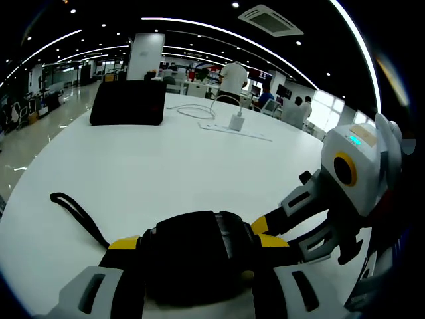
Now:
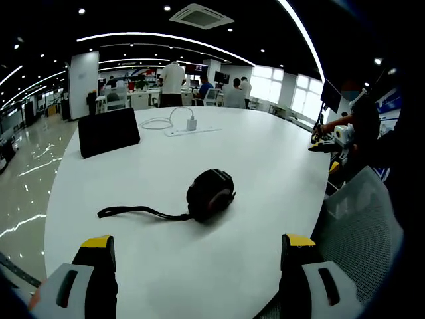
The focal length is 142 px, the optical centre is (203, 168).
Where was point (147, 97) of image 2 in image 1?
[205, 90]
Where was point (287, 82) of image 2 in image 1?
[346, 116]
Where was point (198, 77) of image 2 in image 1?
[260, 85]
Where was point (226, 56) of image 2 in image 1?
[291, 71]
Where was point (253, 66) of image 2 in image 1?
[316, 90]
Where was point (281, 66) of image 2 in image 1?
[343, 96]
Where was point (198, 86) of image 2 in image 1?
[259, 94]
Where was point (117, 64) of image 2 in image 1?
[182, 52]
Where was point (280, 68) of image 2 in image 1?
[342, 98]
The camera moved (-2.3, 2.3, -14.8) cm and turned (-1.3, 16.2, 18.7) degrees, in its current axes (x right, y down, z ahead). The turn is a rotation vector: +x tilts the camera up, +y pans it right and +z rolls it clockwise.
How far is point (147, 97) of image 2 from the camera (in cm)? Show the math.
Same point in image 1: (205, 90)
Lens distortion: too large to triangulate
Depth by eye ≈ 286.8 cm
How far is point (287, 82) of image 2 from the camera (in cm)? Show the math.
Same point in image 1: (346, 116)
Lens distortion: too large to triangulate
Depth by eye ≈ 402.7 cm
